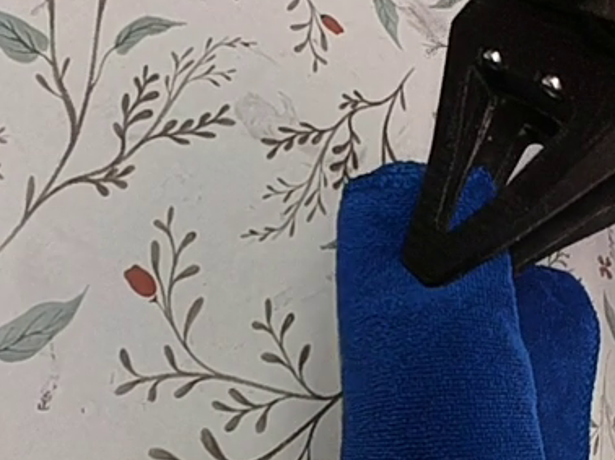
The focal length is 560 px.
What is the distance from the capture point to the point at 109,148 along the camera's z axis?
0.541 ft

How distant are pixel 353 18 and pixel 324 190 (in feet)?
0.286

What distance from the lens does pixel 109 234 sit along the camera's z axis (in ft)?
0.513

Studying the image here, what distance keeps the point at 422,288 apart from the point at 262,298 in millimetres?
51

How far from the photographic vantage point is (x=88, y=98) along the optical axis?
0.167 m

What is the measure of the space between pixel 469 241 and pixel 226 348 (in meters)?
0.076

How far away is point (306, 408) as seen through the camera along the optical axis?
0.532ft

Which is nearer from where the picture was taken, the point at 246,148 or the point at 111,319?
the point at 111,319

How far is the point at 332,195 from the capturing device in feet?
0.631

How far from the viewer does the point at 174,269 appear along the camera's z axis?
0.528ft

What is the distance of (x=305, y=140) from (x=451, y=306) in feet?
0.285

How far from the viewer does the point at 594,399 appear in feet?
0.705

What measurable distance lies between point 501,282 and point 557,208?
2.4 cm

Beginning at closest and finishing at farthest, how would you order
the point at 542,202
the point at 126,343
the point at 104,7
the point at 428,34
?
the point at 542,202 → the point at 126,343 → the point at 104,7 → the point at 428,34

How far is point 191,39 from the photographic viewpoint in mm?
191

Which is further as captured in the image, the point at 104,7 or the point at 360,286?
the point at 104,7

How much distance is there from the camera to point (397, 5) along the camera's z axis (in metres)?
0.244

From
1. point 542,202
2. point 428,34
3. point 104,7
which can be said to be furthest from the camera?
point 428,34

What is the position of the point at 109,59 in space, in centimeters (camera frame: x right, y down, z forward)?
(-6.7, -5.9, 17.5)

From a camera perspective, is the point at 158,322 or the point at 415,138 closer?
the point at 158,322

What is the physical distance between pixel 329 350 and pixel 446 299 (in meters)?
0.049

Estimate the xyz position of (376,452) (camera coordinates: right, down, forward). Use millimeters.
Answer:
(17, 55, 129)

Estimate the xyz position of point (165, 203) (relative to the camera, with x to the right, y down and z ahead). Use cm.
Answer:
(-4.4, -0.8, 16.6)
